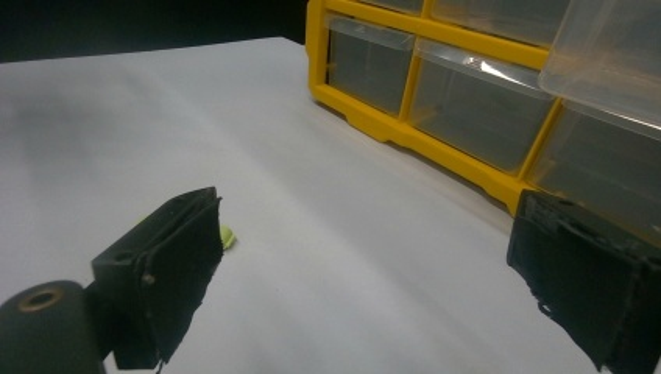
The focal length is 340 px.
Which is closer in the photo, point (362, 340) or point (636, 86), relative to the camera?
point (636, 86)

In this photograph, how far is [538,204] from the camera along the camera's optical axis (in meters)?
0.079

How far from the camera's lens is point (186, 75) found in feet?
1.510

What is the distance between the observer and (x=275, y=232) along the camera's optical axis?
233 millimetres

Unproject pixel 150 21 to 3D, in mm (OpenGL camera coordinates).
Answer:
(-287, 265, -538)

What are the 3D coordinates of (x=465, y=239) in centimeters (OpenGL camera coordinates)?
(9.8, -3.8, -24.4)

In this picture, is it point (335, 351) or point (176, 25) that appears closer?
point (335, 351)

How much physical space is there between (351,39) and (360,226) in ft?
0.681

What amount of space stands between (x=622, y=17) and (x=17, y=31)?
62.9 cm

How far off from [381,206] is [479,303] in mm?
98

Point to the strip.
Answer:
(228, 236)

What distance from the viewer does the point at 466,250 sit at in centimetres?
23.5

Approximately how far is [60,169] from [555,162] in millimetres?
382

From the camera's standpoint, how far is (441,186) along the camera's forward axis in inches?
11.68

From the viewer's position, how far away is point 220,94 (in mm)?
418

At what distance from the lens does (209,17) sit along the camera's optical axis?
592 mm

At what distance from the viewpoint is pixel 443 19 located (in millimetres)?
270

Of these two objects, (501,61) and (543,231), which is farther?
(501,61)
